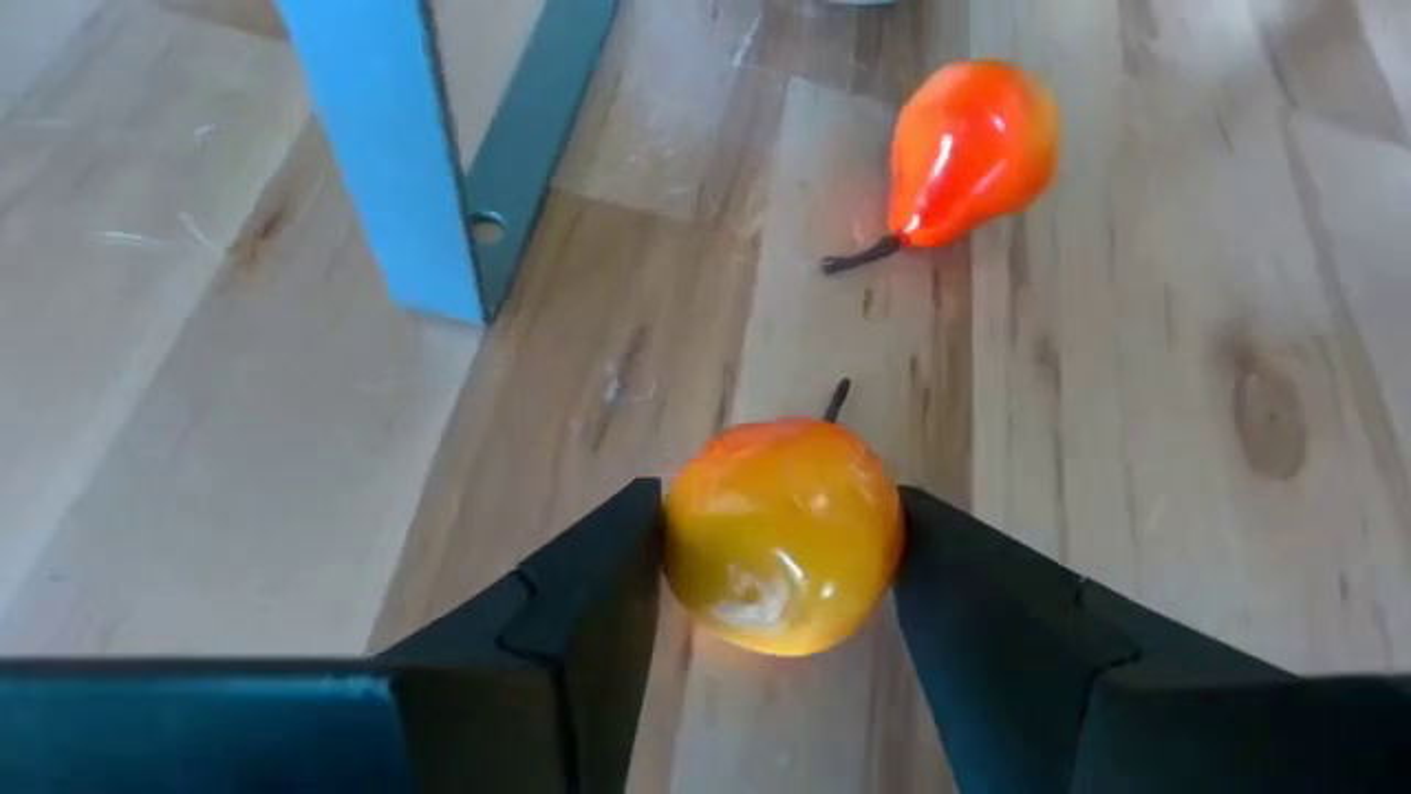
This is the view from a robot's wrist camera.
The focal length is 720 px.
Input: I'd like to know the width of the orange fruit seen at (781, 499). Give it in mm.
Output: Around 31 mm.
